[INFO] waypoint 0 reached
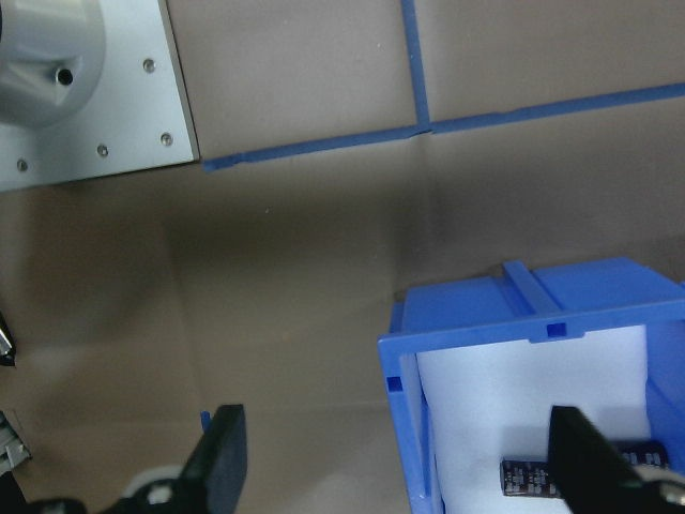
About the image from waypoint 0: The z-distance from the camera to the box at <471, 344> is 28.3 centimeters.
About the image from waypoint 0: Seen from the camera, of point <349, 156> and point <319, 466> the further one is point <319, 466>.
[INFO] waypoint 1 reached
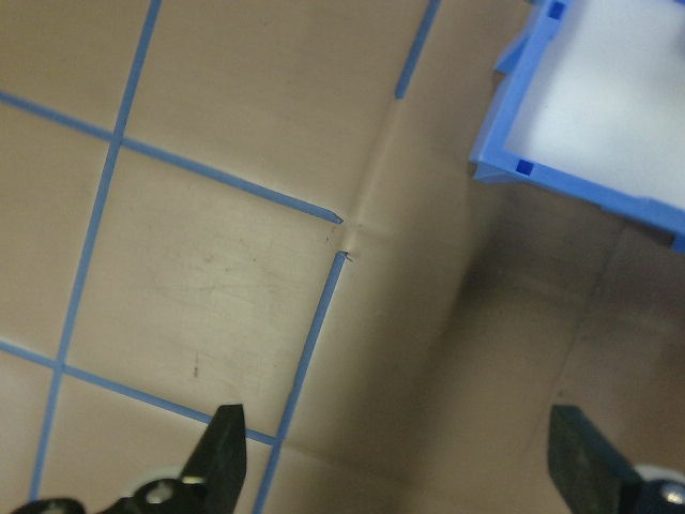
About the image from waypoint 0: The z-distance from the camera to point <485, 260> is 40.6 centimeters.
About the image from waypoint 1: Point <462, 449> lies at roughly 48.9 centimeters from the camera.
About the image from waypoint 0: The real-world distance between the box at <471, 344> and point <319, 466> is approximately 25.9 centimeters.
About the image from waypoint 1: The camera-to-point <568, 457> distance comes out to 12.7 centimeters.
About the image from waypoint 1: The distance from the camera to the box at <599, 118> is 43.5 centimeters.
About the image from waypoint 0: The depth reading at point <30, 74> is 35.6 centimeters.
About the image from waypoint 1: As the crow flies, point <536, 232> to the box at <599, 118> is 11.3 centimeters.
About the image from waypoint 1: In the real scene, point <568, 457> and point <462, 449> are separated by 39.2 centimeters, point to point.
